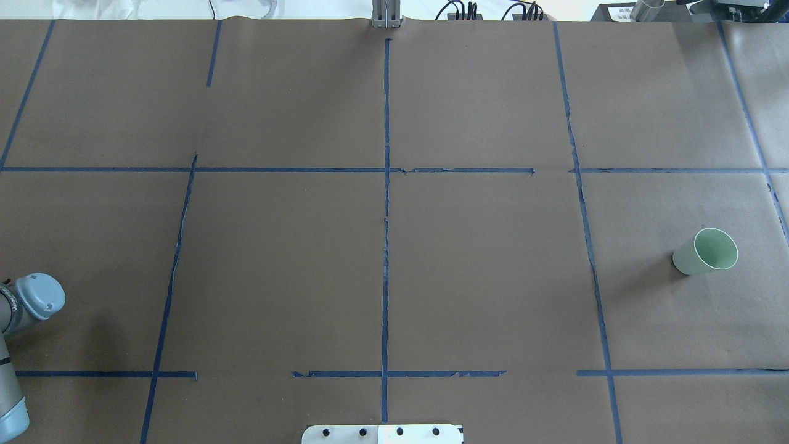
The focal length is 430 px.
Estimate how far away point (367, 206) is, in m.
0.86
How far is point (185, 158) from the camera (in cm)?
89.9
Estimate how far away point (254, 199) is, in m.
0.87
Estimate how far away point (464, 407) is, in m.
0.74
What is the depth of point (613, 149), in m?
0.92
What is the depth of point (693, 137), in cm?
93.3
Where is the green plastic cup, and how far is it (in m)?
(685, 260), 0.790 m
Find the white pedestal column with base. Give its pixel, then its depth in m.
(350, 433), 0.710 m
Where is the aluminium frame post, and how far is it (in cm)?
(385, 13), 99.0 cm
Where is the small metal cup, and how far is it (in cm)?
(641, 12), 107.7 cm
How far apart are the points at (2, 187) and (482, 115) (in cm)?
100.2
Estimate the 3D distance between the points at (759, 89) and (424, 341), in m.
0.95
